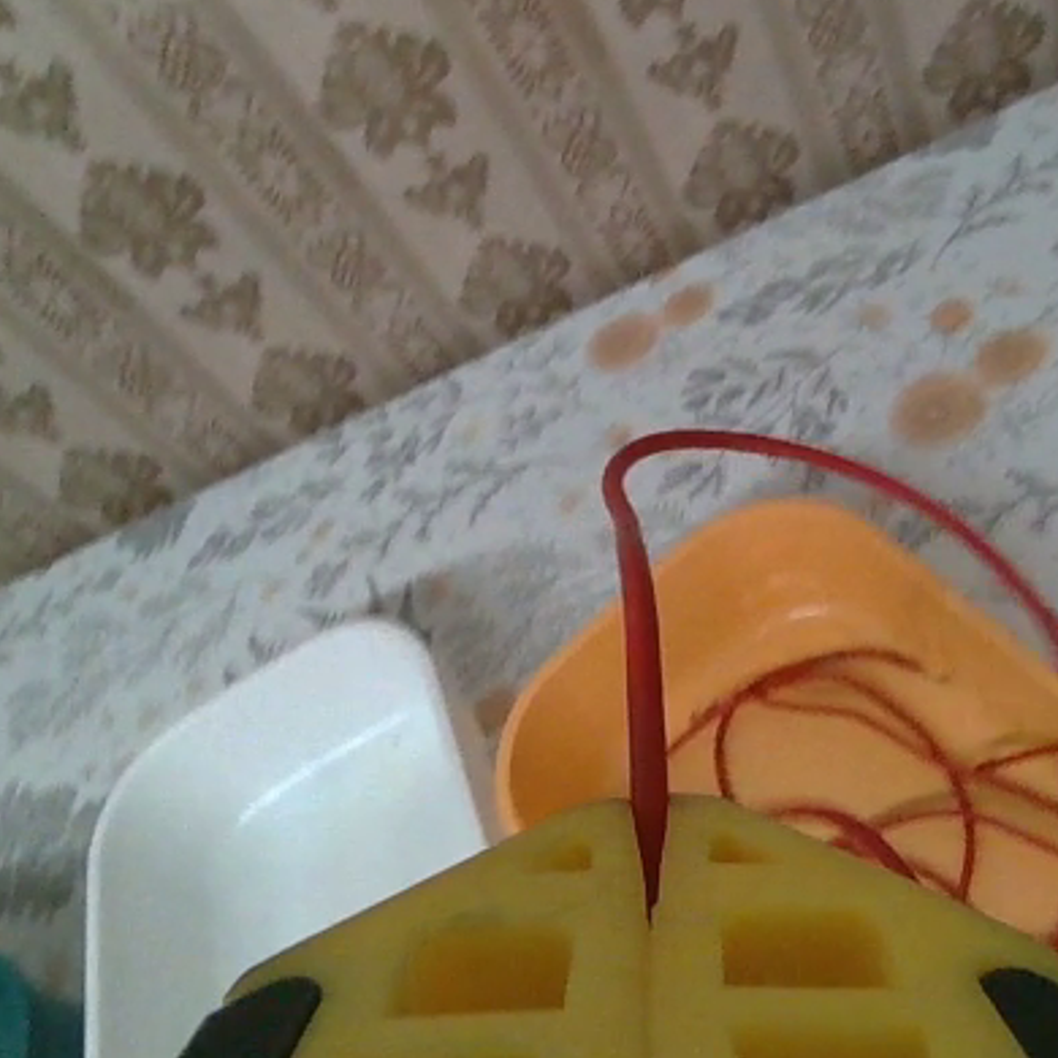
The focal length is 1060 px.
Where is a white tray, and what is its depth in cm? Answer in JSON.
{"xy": [316, 793], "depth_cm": 47.4}
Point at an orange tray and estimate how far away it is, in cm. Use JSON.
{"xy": [779, 584], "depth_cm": 41.8}
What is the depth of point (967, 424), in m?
0.458
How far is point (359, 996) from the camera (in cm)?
6.2
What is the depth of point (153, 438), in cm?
63.0
